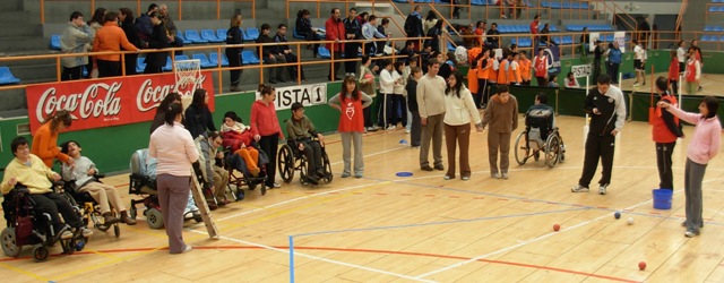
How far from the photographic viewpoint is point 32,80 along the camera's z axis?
15.0m

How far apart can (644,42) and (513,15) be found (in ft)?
20.0

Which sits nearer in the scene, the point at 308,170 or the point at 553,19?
the point at 308,170

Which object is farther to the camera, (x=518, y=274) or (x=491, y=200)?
(x=491, y=200)

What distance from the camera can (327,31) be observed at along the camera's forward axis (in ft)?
63.4

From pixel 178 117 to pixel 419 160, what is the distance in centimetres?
658

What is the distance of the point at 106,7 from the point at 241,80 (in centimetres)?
328

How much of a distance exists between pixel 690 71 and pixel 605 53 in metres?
4.44

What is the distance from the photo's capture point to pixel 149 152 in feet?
29.4

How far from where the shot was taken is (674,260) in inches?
338

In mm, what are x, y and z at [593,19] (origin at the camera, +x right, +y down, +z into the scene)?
(10087, -5303, 36281)

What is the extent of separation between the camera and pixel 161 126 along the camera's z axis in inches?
369

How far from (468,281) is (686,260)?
95.2 inches

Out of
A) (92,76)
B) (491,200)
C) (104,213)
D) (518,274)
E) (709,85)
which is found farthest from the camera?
(709,85)

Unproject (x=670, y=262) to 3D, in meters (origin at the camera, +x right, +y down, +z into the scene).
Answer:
(3.17, 1.24, 8.55)

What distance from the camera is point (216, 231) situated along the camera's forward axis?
960 cm

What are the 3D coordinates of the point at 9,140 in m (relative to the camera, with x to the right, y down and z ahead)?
(-5.27, -0.01, 12.45)

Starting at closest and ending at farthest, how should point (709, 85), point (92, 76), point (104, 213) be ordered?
point (104, 213)
point (92, 76)
point (709, 85)

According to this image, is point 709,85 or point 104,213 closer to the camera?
point 104,213

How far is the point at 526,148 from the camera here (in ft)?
46.1

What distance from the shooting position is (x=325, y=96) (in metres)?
18.0

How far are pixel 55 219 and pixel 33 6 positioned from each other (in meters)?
9.28

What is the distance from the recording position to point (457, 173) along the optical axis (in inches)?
535
